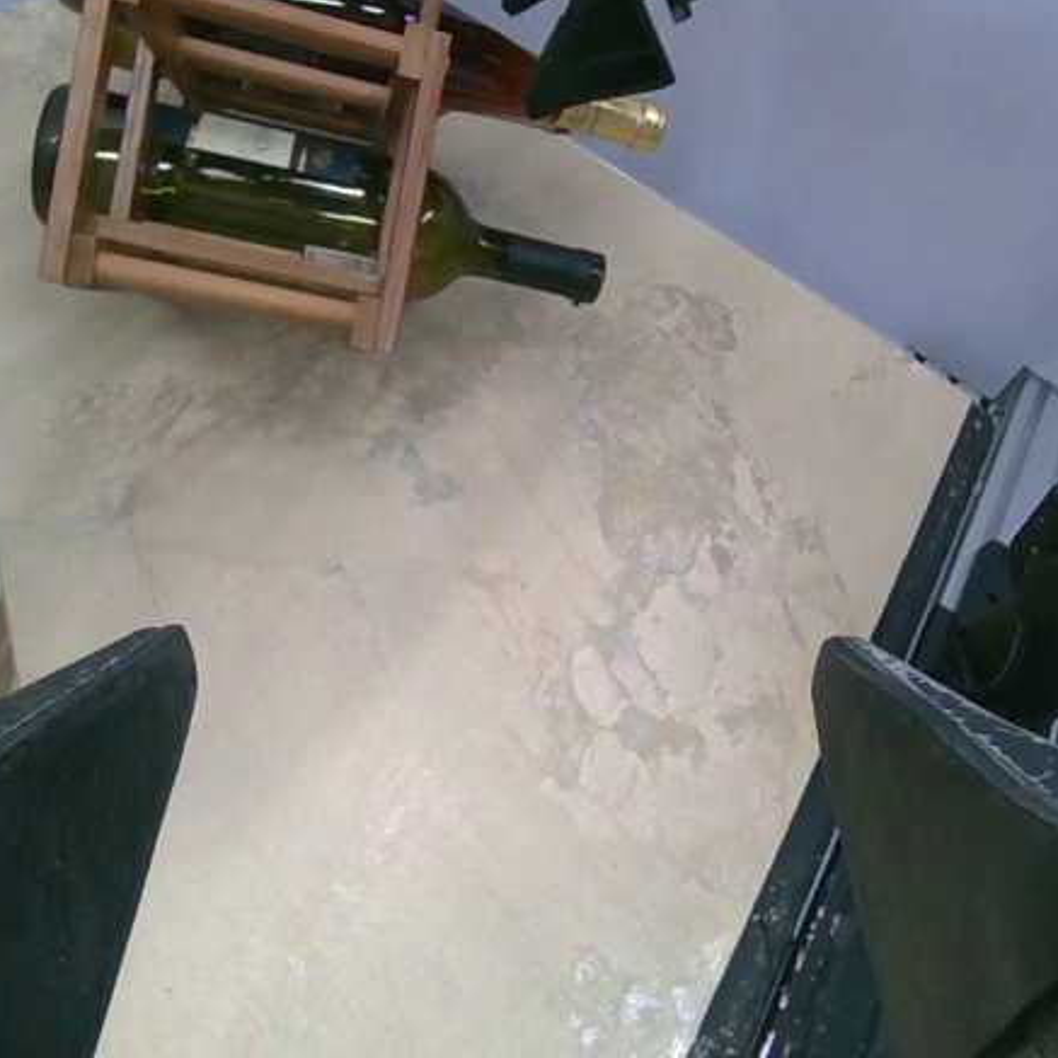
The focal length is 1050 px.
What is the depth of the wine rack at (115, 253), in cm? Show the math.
Physical size: about 13.0 cm
Opposite edges: (73, 66), (434, 127)
Apparent size = sqrt((434 - 73)^2 + (127 - 66)^2) = 366 px
Depth = focal length * physical size / apparent size = 1050 * 13.0 / 366 = 37.3 cm
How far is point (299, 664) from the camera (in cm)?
48.4
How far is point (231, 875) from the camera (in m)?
0.420
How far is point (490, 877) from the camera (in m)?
0.451
